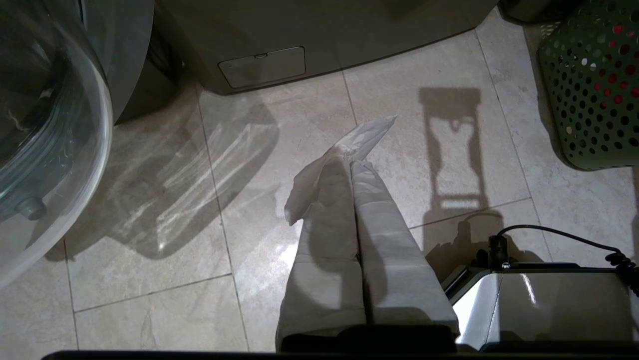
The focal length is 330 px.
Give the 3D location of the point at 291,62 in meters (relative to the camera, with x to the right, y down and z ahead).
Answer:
(-0.054, -0.246, 0.660)

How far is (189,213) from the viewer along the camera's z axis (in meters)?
0.71

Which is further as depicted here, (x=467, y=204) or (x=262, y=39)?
(x=467, y=204)

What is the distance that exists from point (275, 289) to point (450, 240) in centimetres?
39.4

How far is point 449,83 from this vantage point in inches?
29.85

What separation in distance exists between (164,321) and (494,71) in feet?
3.06

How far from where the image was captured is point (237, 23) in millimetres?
506

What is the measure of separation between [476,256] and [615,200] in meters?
0.37

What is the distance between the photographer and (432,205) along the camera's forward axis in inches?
28.16

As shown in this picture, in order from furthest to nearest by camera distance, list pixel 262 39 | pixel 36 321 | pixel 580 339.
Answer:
pixel 36 321 → pixel 262 39 → pixel 580 339

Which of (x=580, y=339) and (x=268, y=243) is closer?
(x=580, y=339)

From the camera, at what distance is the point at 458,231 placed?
707 millimetres

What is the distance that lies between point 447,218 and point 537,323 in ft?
0.97

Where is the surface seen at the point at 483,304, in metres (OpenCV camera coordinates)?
(0.229, 0.168, 0.443)

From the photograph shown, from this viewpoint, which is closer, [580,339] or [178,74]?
[580,339]

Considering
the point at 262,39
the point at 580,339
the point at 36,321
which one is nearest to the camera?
the point at 580,339

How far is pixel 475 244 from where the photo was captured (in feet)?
2.30

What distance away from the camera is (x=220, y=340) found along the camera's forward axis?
0.67 meters

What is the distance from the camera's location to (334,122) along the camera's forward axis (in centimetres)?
74.2

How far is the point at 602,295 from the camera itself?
44.6 cm

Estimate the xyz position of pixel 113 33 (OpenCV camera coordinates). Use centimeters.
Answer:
(-20.5, -15.0, 32.1)

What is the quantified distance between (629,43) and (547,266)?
1.308ft

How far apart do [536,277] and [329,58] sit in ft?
1.77
